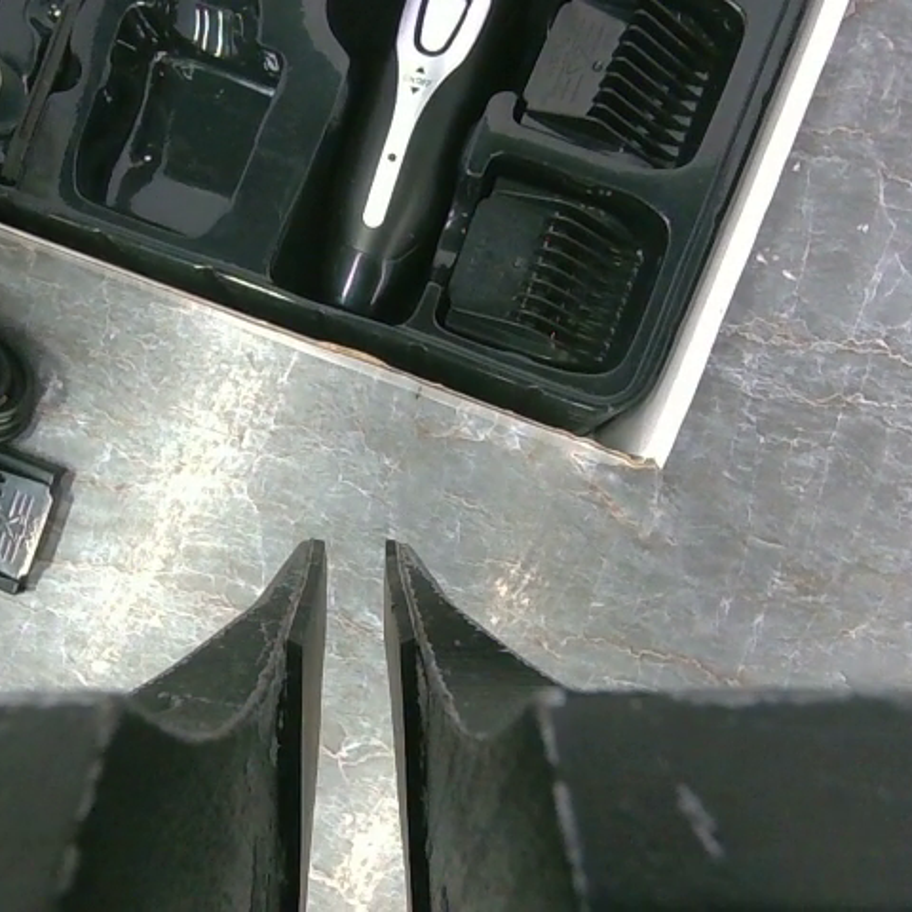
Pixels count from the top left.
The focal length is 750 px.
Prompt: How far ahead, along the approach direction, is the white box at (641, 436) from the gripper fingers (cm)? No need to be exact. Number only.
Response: 5

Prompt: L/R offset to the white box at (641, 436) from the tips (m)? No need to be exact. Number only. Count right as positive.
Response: 0.08

